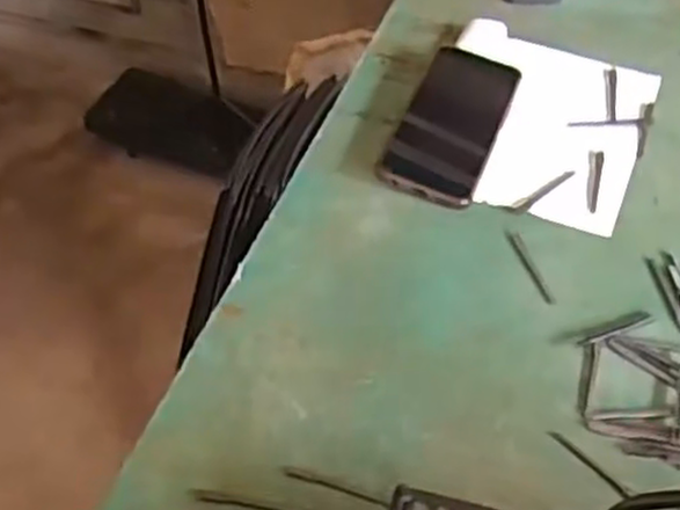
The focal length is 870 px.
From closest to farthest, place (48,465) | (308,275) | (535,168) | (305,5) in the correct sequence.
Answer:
1. (308,275)
2. (535,168)
3. (48,465)
4. (305,5)

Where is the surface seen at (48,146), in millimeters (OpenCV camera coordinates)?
(-547, -203, 1632)

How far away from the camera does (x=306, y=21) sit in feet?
4.943

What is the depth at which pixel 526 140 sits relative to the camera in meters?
0.688

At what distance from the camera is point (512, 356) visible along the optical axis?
1.825 ft

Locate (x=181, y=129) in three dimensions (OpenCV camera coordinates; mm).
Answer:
(-284, -225, 1560)

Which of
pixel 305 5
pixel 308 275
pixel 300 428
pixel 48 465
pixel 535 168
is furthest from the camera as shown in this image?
pixel 305 5

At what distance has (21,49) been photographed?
174.9 centimetres

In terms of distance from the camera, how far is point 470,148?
678mm

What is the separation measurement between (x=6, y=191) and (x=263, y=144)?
39.99 inches

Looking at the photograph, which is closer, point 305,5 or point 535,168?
point 535,168

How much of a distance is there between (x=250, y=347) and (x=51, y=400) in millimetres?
774

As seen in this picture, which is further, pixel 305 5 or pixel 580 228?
pixel 305 5

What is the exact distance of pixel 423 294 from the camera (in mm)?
590

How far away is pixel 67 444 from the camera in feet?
3.943

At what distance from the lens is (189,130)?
1.558 metres

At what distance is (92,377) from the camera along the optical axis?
4.160ft

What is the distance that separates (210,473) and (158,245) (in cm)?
95.9

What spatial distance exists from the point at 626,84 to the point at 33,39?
1329 millimetres

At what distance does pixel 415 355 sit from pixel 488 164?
186 mm

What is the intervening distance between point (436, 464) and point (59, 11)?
4.727 feet

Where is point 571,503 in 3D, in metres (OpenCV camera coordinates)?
(0.130, 0.140, 0.489)

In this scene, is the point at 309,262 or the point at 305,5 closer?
the point at 309,262
